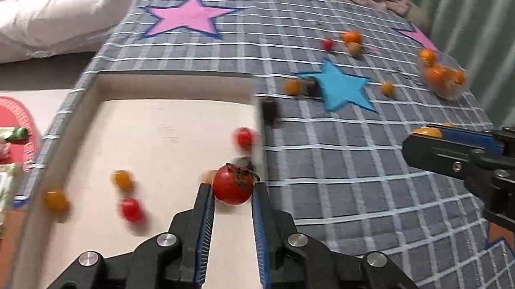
Q: Grasp planning: width of the red tomato at (234, 183)?
A: The red tomato at (234, 183): about 1.8 cm.
Q: What depth would a depth sensor at the camera report for the red tomato at (234, 183)?
A: 11.4 cm.
